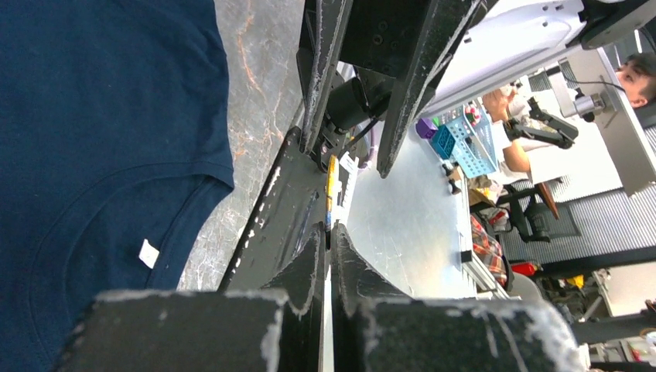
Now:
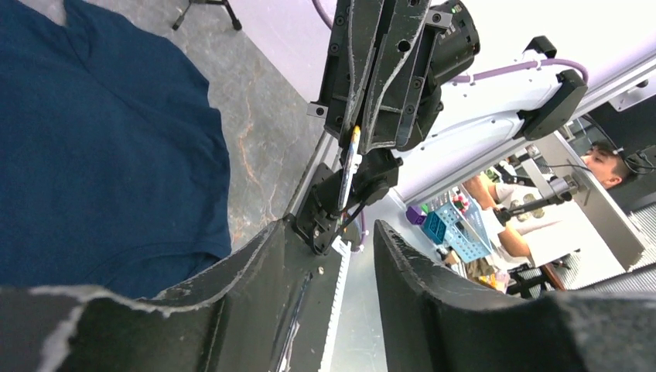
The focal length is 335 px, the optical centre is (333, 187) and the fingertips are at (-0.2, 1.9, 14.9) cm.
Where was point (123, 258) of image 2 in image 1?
[112, 182]
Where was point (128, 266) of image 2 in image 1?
[120, 192]
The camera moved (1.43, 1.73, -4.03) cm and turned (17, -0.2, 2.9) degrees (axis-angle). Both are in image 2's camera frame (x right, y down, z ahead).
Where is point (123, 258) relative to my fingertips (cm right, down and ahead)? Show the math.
Same point in image 1: (112, 182)
Lens distortion: small
Corrected for the turn = (112, 182) rotated by (-17, 0.2, -2.9) degrees = (106, 296)
Disparity in y = 296 - 258 = 38 px
Pixels from centre = 296 - 187 = 109 px
Depth = (focal length * move down - pixels from centre * move ahead) / disparity = (335 * 1.73 - 109 * (-4.03)) / 38 = (579.55 - (-439.27)) / 38 = 1018.82 / 38 = 26.8 cm
Right of the camera: about -17.0 cm
Down from the camera: about 5.7 cm
From the fingertips = (right, down, depth) - fingertips = (-17.0, 5.7, 26.8) - (-0.2, 1.9, 14.9) = (-16.8, 3.8, 11.9) cm
Between the fingers? no
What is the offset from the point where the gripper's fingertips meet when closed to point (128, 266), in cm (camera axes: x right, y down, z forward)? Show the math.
Same point in image 1: (120, 192)
Lens distortion: small
Corrected for the turn = (120, 192) rotated by (-17, 0.2, -2.9) degrees = (113, 306)
Disparity in y = 306 - 266 = 40 px
Pixels from centre = 306 - 187 = 119 px
Depth = (focal length * move down - pixels from centre * move ahead) / disparity = (335 * 1.73 - 119 * (-4.03)) / 40 = (579.55 - (-479.57)) / 40 = 1059.12 / 40 = 26.5 cm
Right of the camera: about -16.4 cm
Down from the camera: about 6.4 cm
From the fingertips = (right, down, depth) - fingertips = (-16.4, 6.4, 26.5) - (-0.2, 1.9, 14.9) = (-16.2, 4.5, 11.6) cm
Between the fingers? no
